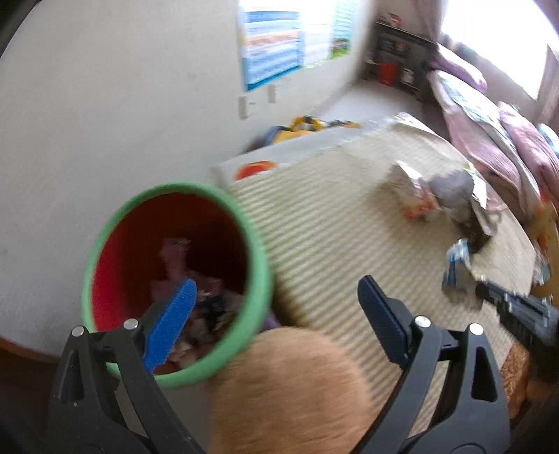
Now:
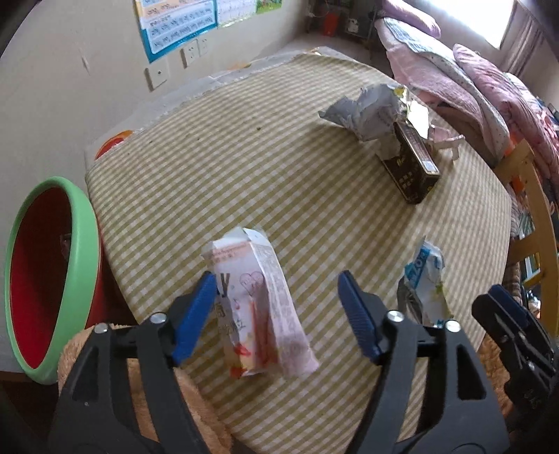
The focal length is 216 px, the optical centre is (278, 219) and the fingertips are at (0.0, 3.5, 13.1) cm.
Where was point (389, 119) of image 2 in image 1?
[466, 196]
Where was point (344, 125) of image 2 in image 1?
[435, 195]
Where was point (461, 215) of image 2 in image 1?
[500, 263]
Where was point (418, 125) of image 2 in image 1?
[479, 197]
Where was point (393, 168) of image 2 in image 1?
[464, 228]
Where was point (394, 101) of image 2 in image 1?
[471, 185]
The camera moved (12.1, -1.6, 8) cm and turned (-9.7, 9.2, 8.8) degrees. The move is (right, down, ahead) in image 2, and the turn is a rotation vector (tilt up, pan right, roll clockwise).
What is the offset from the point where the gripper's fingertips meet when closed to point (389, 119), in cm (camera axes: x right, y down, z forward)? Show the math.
Same point in image 1: (466, 196)
Lens distortion: too large to triangulate
Depth by eye ~ 18.2 cm
Right of the camera ~ 11.4 cm
Down from the camera ~ -10.2 cm
Offset = (right, down, depth) - fingertips = (11.4, -10.2, 18.2) - (0.0, 3.5, 13.1) = (11.4, -13.7, 5.1) cm
Between the fingers? no
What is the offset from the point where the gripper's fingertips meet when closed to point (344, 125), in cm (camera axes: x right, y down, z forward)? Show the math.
Same point in image 1: (435, 195)
Lens distortion: too large to triangulate
Depth by eye ~ 22.1 cm
Right of the camera ~ 7.6 cm
Down from the camera ~ -10.6 cm
Offset = (right, down, depth) - fingertips = (7.6, -10.6, 22.1) - (0.0, 3.5, 13.1) = (7.6, -14.1, 9.0) cm
Between the fingers? no
